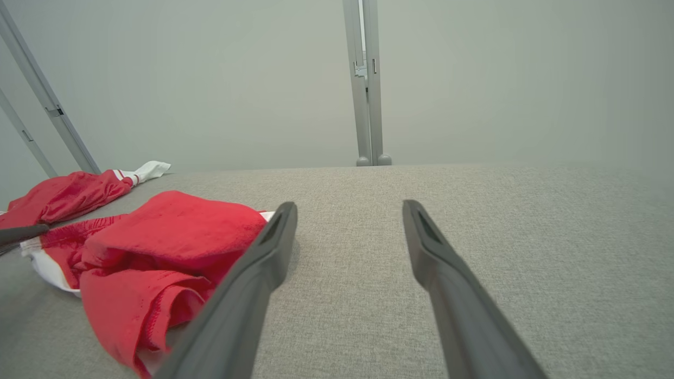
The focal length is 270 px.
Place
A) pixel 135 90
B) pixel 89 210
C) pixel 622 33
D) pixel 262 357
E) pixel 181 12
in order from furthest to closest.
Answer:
1. pixel 135 90
2. pixel 181 12
3. pixel 622 33
4. pixel 89 210
5. pixel 262 357

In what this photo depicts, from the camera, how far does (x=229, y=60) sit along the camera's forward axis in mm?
657

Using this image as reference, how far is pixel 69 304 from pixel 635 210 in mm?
591

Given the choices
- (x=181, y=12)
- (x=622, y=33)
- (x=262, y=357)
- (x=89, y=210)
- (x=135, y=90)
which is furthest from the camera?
(x=135, y=90)

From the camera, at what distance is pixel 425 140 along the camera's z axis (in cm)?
69.1

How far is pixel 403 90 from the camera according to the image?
633 millimetres

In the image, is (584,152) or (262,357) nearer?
(262,357)

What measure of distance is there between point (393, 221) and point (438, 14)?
1.613 feet

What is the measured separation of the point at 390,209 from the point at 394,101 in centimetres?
42.2

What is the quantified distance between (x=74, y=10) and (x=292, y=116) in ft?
2.045

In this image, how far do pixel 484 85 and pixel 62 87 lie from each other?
1173 millimetres

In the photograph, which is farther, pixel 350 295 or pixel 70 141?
pixel 70 141

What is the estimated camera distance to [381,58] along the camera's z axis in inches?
23.81

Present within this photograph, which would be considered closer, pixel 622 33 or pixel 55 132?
pixel 622 33

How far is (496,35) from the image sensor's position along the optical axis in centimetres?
53.9

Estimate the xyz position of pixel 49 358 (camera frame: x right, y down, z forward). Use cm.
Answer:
(-23.8, 13.9, 20.7)

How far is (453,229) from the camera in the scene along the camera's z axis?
27.3cm

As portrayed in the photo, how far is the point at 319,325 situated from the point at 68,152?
3.653 feet

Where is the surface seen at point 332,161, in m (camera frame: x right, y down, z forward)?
(-0.013, -0.079, 0.769)

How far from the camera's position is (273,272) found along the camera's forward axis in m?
0.085

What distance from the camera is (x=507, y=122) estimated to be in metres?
0.628

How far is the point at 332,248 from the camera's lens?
0.265 m

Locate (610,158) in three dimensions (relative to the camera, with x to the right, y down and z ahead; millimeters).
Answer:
(672, -77, 624)
